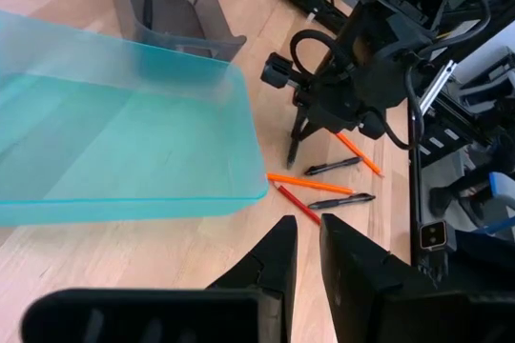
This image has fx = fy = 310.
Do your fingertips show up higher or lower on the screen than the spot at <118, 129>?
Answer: Lower
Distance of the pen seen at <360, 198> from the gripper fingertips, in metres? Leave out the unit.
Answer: 0.404
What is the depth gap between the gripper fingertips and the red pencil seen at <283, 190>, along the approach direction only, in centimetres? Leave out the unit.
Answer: 29.5
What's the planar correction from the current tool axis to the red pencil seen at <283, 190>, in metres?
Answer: right 0.001, down 0.109
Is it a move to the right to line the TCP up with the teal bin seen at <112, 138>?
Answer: No
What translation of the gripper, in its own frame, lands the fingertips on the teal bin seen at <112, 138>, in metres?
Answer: left 0.192, down 0.023, forward 0.237
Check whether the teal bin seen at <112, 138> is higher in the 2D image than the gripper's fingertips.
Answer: Yes
